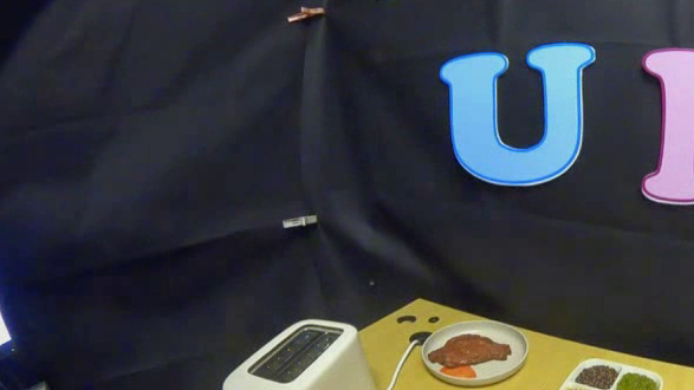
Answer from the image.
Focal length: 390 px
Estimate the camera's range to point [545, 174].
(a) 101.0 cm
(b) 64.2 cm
(b)
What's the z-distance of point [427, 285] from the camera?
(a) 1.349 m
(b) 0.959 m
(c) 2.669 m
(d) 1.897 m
(b)
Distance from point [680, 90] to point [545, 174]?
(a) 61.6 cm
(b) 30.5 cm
(b)
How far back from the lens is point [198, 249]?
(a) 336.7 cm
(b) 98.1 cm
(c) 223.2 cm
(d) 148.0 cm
(b)
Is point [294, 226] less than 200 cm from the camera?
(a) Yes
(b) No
(a)
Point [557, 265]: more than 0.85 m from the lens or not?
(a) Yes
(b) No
(b)
